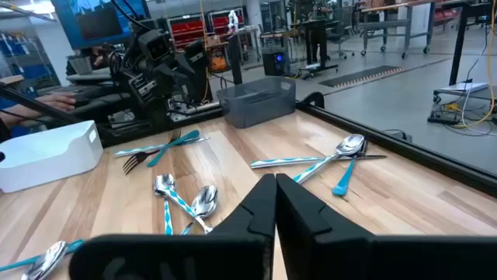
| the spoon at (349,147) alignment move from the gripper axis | Right by 6.3 inches; down by 4.4 inches. |
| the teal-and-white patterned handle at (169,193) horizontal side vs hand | Left. |
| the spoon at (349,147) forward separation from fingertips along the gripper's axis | 12.4 inches. |
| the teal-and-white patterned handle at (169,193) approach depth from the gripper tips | 9.8 inches. |
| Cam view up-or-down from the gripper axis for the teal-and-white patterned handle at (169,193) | Down. |
